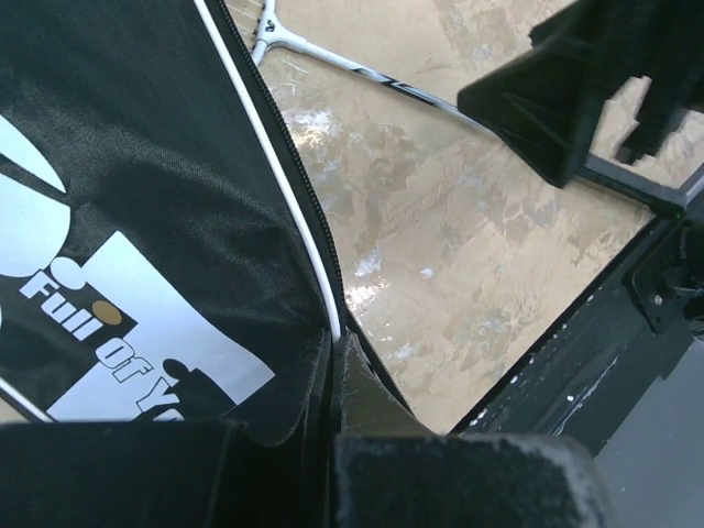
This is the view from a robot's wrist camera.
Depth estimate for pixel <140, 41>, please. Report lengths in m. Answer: 0.147 meters.
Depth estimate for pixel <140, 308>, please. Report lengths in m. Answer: 0.160 meters.
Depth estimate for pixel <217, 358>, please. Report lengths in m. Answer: 0.163 meters.
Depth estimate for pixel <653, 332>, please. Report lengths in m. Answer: 0.411 meters.
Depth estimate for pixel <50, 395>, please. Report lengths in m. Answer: 0.160 meters.
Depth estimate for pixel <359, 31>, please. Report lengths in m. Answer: 0.305 meters.
